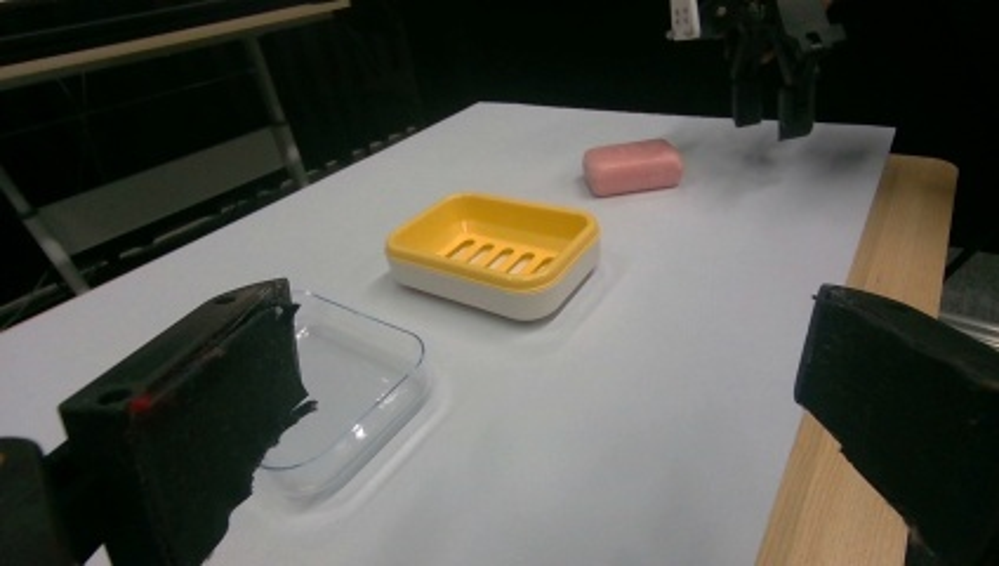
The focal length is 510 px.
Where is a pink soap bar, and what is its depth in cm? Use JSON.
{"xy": [637, 166], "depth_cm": 42.8}
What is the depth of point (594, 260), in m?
0.335
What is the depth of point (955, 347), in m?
0.066
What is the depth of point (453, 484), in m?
0.226
